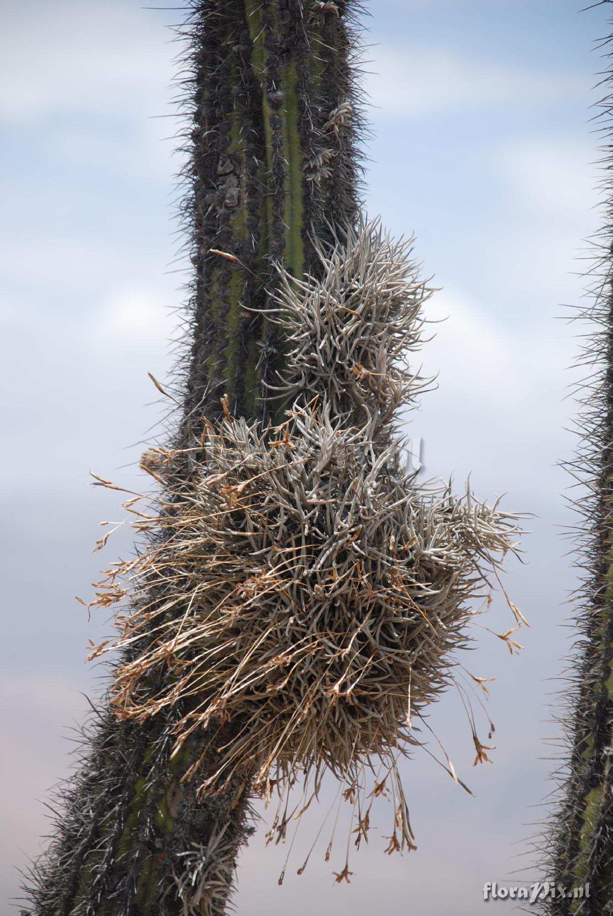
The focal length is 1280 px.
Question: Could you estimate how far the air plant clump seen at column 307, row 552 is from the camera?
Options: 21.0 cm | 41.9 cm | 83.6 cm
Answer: 83.6 cm

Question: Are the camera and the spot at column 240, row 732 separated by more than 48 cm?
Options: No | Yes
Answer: Yes

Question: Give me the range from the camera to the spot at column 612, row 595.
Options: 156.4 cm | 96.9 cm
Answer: 96.9 cm

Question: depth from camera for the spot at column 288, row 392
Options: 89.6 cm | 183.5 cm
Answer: 89.6 cm

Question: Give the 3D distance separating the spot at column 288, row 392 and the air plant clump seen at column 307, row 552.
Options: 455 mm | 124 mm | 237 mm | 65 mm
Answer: 124 mm

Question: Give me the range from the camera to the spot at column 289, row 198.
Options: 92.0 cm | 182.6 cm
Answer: 92.0 cm

